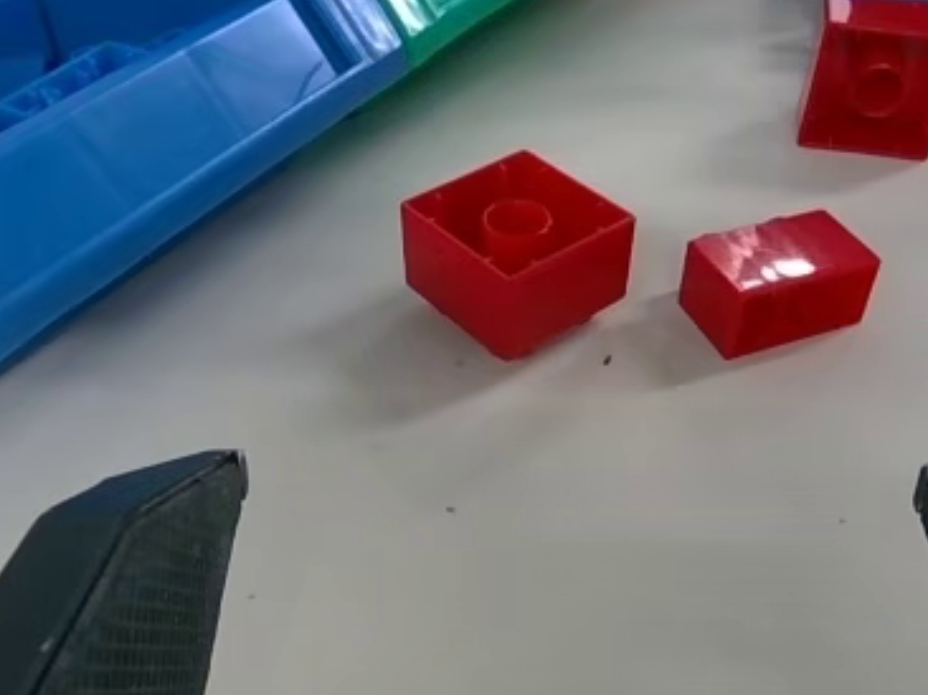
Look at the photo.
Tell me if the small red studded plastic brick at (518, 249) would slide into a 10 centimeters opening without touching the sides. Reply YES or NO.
YES

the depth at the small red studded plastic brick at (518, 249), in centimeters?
The camera is 18.7 centimeters from the small red studded plastic brick at (518, 249).

